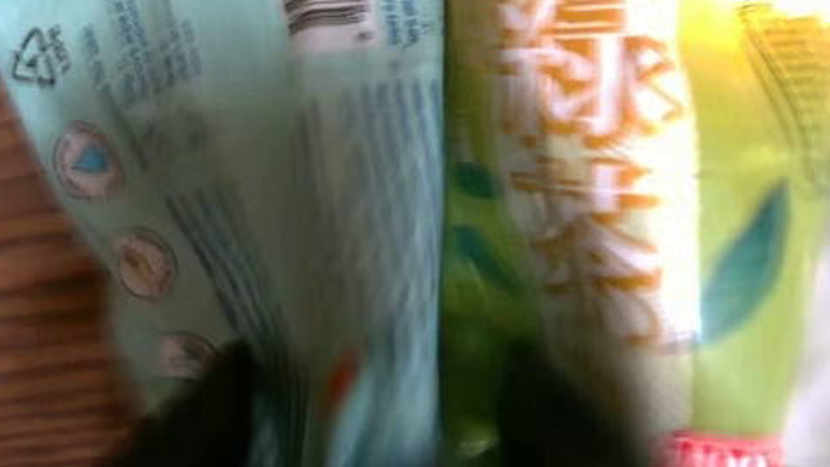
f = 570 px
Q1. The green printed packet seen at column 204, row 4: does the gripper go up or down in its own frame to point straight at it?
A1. Up.

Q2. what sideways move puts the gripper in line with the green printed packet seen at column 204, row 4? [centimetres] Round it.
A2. Left: 3 cm.

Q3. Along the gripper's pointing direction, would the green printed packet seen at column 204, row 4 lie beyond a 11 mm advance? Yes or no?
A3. Yes.

